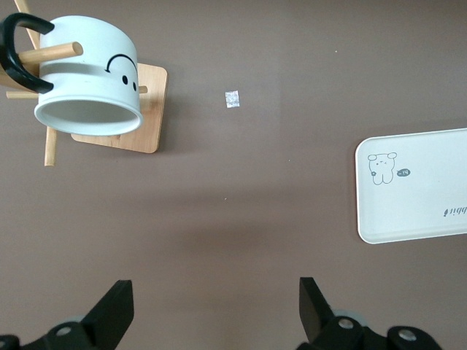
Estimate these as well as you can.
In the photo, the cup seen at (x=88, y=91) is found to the left of the gripper.
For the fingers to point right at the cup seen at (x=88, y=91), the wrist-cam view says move up.
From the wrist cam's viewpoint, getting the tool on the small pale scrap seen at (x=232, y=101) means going up.
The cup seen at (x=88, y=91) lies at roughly twenty-four centimetres from the camera.
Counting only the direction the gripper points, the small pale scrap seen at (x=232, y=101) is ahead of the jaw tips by thirty-nine centimetres.
